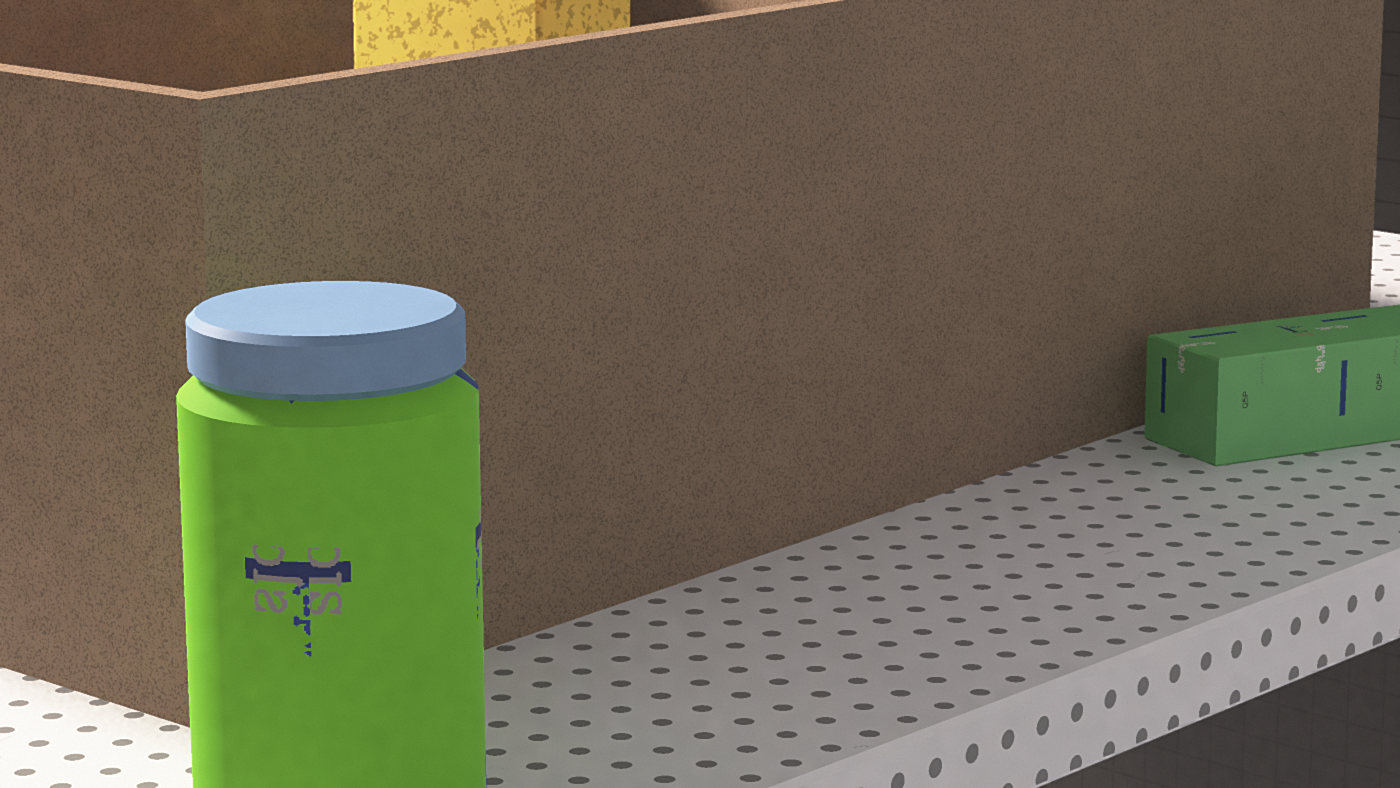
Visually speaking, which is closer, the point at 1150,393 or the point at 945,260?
the point at 945,260

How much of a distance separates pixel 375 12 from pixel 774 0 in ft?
0.75

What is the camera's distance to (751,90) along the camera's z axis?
1.01 m

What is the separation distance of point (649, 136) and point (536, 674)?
0.532 ft

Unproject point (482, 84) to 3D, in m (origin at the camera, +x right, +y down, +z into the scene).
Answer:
(-0.060, -0.085, 0.924)

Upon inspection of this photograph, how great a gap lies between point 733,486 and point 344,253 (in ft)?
0.62

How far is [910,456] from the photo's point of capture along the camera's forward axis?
1104 millimetres

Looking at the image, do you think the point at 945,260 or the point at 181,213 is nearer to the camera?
the point at 181,213

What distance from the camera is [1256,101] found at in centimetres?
123.6

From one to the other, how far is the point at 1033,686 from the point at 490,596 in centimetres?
15.7

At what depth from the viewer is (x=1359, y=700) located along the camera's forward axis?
1.62 metres

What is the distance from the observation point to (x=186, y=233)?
0.86m

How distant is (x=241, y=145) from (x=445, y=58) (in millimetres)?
80

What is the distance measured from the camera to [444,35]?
1302mm

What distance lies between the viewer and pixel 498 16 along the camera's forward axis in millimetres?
1287

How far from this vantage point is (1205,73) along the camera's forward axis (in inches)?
47.50

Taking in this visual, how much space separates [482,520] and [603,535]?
0.05 m

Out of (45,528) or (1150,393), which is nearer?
(45,528)

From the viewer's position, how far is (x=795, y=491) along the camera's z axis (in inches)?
41.71

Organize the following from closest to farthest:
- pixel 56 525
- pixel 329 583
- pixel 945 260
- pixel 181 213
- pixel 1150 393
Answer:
pixel 329 583, pixel 181 213, pixel 56 525, pixel 945 260, pixel 1150 393

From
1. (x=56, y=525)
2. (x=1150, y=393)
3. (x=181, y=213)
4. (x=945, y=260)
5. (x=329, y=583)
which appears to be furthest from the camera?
(x=1150, y=393)

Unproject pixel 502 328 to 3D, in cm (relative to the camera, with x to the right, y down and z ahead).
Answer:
(-5.6, -1.8, 94.5)

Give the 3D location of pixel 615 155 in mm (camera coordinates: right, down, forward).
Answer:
(-24, -69, 970)
